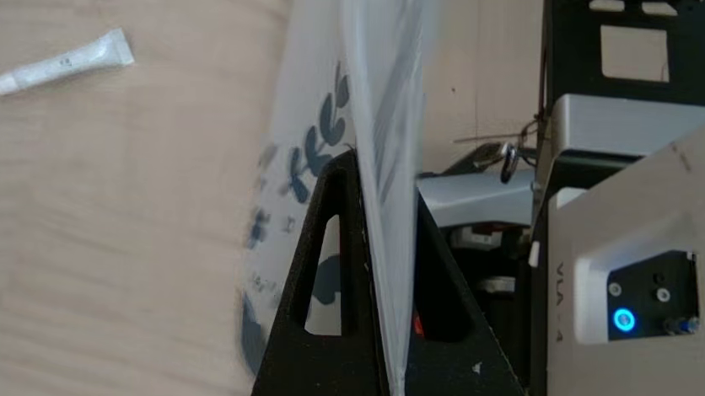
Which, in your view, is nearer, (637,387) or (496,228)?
(637,387)

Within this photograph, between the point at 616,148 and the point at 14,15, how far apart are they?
452 millimetres

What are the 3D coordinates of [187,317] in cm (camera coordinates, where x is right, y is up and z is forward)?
(-8.0, -5.8, 26.1)

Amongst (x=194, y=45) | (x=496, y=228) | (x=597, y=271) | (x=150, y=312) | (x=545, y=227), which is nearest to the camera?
(x=150, y=312)

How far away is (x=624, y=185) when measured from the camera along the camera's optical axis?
0.350m

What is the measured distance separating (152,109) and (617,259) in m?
0.318

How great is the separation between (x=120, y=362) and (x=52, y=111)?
5.45 inches

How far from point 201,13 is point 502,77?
3.246 feet

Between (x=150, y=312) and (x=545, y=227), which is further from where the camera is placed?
(x=545, y=227)

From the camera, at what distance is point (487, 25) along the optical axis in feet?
4.025

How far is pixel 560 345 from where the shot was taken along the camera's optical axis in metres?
0.426

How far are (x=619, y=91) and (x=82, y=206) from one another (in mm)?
441

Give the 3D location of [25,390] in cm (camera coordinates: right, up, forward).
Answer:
(-15.2, -9.0, 24.4)

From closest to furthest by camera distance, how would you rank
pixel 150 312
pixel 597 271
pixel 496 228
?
pixel 150 312 < pixel 597 271 < pixel 496 228

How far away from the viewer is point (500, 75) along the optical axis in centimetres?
119.7

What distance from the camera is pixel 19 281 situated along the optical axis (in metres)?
0.257

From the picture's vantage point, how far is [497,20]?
123.3 centimetres

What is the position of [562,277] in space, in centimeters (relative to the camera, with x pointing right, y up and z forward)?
(16.1, -6.1, 43.3)

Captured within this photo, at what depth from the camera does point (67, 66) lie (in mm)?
281

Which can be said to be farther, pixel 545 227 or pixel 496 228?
pixel 496 228

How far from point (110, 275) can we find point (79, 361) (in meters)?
0.042

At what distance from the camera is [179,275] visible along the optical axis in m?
0.266

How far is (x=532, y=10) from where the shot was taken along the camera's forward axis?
4.114ft
